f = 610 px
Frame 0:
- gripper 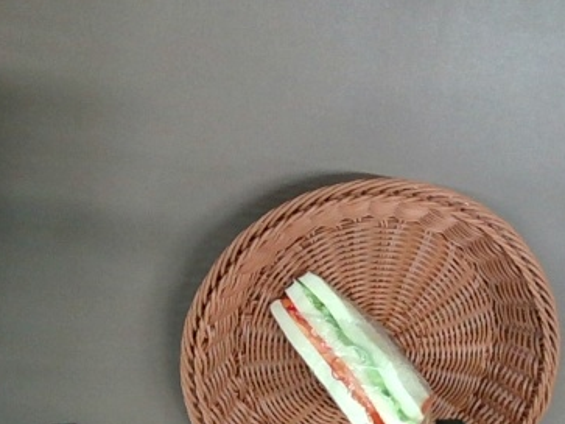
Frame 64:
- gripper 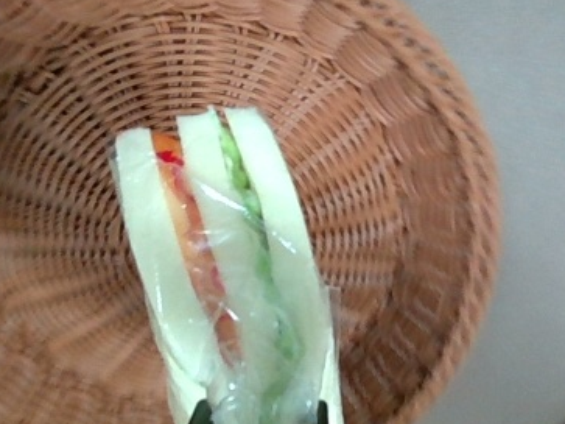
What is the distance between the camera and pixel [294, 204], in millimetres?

157 mm

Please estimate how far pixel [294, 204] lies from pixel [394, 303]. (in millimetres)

189 mm

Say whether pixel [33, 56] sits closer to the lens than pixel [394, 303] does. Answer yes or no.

yes

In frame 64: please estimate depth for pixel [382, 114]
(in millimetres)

294 mm

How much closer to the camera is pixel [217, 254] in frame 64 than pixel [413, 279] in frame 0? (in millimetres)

327 mm

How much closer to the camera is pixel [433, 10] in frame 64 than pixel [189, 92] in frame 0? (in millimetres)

162 mm

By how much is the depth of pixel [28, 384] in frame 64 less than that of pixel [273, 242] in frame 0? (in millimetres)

113 mm

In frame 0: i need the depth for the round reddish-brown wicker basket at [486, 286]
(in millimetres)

486 mm

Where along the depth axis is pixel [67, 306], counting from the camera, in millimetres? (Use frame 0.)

493 mm

